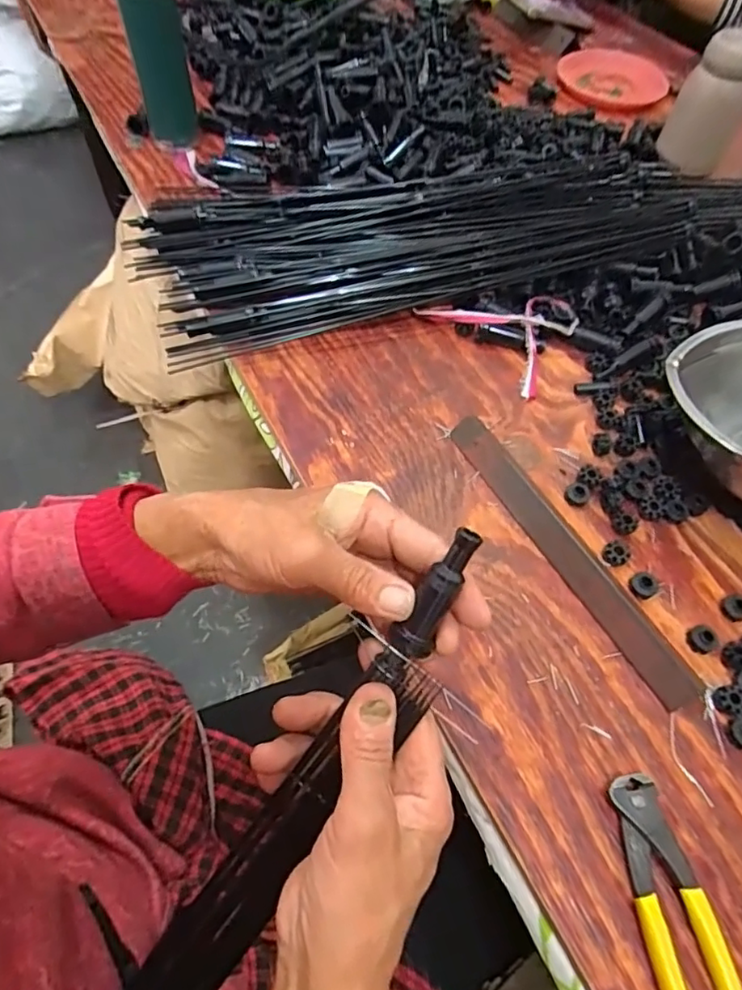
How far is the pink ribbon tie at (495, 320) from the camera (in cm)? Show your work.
Opposite edges: (415, 311), (530, 400)
Physical size ≈ 13.9 cm
Size in pixels = √((530 - 415)² + (400 - 311)²) = 145 px
Focal length ≈ 580 px
Distance = focal length × physical size / size in pixels = 580 × 13.9 / 145 = 55.6 cm
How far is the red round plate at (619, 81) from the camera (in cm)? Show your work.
Opposite edges: (556, 75), (669, 88)
Physical size ≈ 17.3 cm
Size in pixels = √((669 - 556)² + (88 - 75)²) = 114 px
Distance = focal length × physical size / size in pixels = 580 × 17.3 / 114 = 88.0 cm
